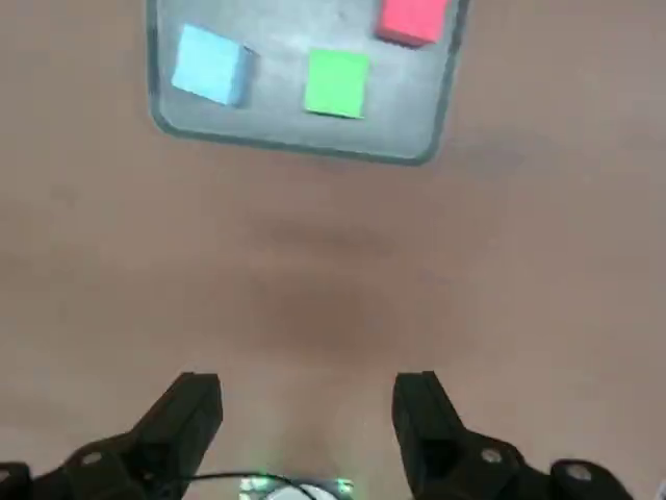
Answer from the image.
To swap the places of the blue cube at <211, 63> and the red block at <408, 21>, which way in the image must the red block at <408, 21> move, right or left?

left

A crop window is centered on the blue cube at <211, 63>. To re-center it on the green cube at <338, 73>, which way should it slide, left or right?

right

